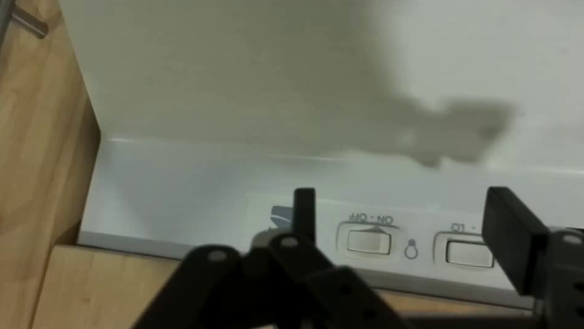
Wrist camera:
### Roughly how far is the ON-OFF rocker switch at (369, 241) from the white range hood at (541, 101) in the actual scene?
Approximately 9.7 centimetres

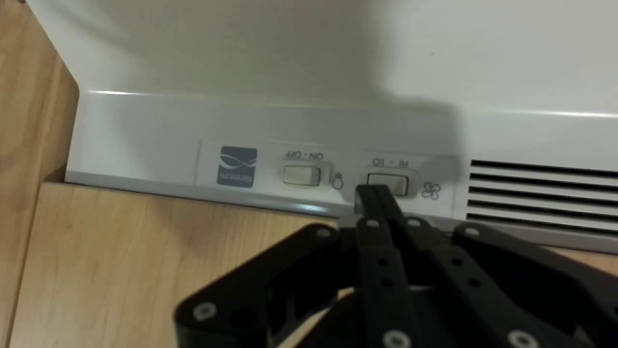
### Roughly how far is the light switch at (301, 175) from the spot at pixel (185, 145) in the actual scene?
Approximately 7.6 centimetres

